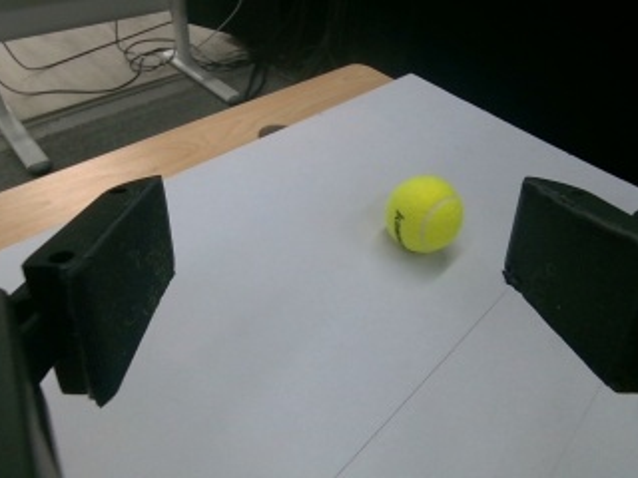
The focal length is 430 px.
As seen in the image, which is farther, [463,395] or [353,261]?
[353,261]

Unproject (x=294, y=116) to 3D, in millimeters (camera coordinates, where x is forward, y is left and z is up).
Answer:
(575, 33, 163)

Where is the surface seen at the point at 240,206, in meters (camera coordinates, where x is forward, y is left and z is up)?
(0.411, 0.075, 0.031)

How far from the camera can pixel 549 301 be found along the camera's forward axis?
0.091 meters

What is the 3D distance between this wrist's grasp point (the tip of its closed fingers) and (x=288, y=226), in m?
0.294

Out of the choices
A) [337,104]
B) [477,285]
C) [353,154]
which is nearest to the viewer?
[477,285]

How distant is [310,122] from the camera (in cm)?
53.1

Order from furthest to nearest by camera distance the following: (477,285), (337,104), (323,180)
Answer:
1. (337,104)
2. (323,180)
3. (477,285)

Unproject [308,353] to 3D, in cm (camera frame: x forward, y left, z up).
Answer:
(31.1, 0.8, -8.3)

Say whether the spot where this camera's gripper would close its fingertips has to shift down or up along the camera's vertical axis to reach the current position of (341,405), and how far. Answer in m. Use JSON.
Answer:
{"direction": "down", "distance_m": 0.115}

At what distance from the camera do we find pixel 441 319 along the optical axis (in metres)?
0.347

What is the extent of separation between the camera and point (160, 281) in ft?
0.319

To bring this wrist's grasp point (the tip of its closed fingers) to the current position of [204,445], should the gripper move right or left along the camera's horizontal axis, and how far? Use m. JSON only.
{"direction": "left", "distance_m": 0.072}

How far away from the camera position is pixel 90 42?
83.04 inches

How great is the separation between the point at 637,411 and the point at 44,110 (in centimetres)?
197.4

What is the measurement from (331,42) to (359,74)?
98.6 centimetres

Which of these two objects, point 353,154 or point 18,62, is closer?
point 353,154

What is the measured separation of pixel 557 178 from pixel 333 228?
0.954 ft

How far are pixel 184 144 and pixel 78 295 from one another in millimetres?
468

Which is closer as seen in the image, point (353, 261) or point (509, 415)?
point (509, 415)

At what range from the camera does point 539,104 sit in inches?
43.98

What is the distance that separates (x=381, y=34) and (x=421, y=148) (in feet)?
3.685

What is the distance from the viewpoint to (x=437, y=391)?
0.997 ft

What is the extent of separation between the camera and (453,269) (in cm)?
38.7

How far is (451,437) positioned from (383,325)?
0.296 feet

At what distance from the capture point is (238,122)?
21.71 inches

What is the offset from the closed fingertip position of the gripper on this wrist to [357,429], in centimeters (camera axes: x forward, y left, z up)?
(17.0, -2.2, -12.7)
